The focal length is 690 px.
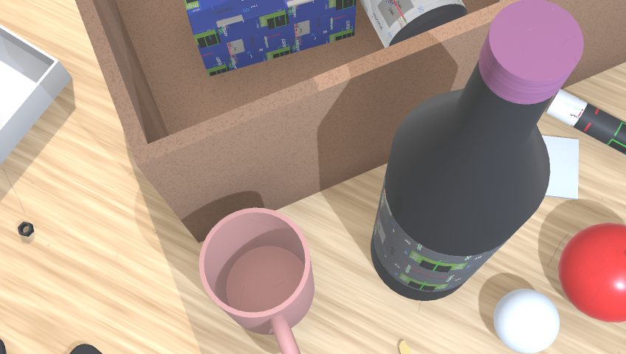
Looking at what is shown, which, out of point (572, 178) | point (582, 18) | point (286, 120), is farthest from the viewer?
point (572, 178)

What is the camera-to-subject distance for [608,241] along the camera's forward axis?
0.446 meters

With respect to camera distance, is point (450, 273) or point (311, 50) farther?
point (311, 50)

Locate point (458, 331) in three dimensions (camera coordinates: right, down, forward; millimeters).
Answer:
(102, 109, 487)

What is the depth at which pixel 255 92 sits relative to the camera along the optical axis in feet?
1.798

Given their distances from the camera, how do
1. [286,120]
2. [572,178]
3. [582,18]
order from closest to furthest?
[286,120]
[582,18]
[572,178]

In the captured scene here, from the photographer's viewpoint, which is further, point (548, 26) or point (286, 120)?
point (286, 120)

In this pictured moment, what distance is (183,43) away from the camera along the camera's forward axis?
564 mm

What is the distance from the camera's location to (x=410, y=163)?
1.030 feet

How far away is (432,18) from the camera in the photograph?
1.622 ft

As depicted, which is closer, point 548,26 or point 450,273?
point 548,26

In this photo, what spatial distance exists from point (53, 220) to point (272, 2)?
0.759ft

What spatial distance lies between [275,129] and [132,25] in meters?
0.248

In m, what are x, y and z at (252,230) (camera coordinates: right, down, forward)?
(-0.041, 0.036, 0.460)

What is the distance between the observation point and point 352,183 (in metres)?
0.525

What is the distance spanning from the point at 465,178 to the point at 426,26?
0.238 metres

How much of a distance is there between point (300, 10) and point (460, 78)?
0.138m

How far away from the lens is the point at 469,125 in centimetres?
26.6

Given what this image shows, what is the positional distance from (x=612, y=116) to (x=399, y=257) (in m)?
0.224

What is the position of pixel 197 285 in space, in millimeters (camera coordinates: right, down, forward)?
(-84, 79, 503)

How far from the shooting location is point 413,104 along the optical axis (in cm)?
43.8

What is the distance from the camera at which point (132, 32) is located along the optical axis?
1.866ft

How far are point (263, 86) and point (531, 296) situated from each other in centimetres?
25.4
